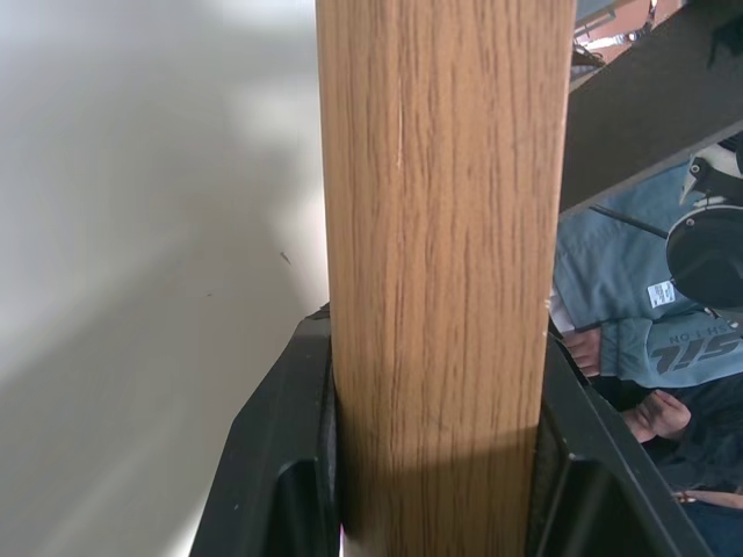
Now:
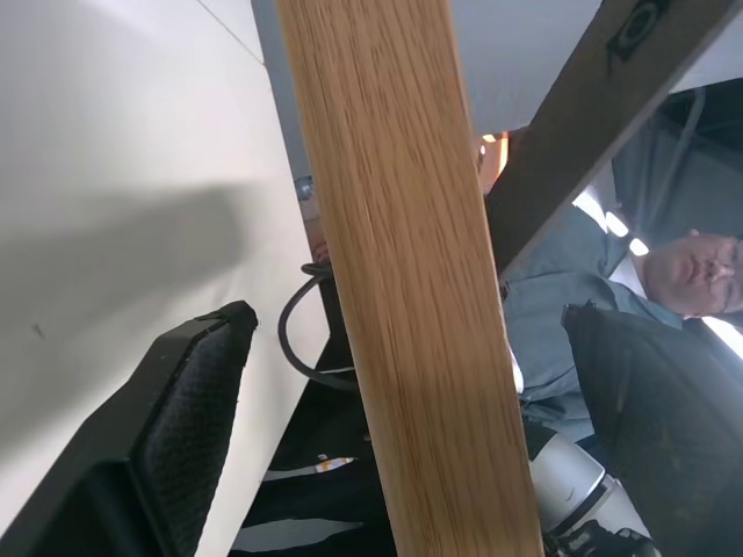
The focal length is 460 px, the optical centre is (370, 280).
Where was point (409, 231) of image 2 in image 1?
moved
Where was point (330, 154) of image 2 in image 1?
moved
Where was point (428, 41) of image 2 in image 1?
moved
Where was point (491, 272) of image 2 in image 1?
moved
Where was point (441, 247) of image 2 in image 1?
moved
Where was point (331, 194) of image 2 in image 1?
moved
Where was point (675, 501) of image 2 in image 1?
on the gripper
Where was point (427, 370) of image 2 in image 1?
moved
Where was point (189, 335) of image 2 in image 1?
on the gripper
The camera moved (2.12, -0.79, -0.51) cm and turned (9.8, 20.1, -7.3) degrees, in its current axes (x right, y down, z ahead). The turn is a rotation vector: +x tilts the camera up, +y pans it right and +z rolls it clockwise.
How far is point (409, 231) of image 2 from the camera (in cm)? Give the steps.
Match in image 1: it moved, so can't triangulate
Depth by eye ≈ 7.5 cm
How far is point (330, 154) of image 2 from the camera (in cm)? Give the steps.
Match in image 1: it moved, so can't triangulate
Depth by eye ≈ 7.7 cm
